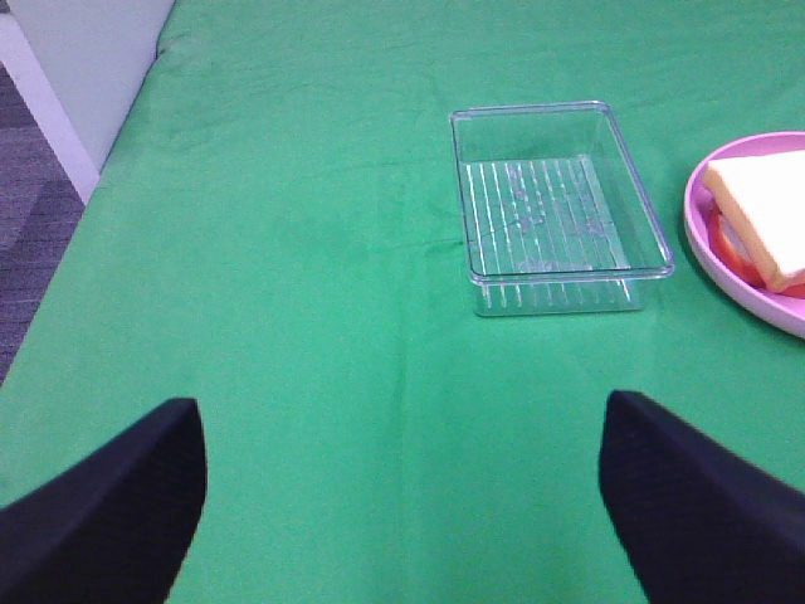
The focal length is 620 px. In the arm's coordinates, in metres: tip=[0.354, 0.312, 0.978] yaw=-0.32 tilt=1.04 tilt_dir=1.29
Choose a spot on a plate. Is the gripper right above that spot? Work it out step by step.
Plate: at (784, 311)
Where the gripper would land: below the picture
Error right in the picture ~ 0.240 m
Error up in the picture ~ 0.184 m
Picture right, in the arm's axes = (cos(yaw), sin(yaw)) = (cos(-0.32), sin(-0.32)) = (0.949, -0.315)
Picture up, in the arm's axes = (-sin(yaw), cos(yaw)) = (0.315, 0.949)
Move = error right * picture right + error up * picture up = 0.240 * (0.949, -0.315) + 0.184 * (0.315, 0.949) = (0.286, 0.099) m
New position = tip + move = (0.354, 0.312) + (0.286, 0.099) = (0.640, 0.411) m
Length of the move = sqrt(0.286**2 + 0.099**2) = 0.303 m
Lined up (within 0.02 m)? 0.303 >= 0.02, so no
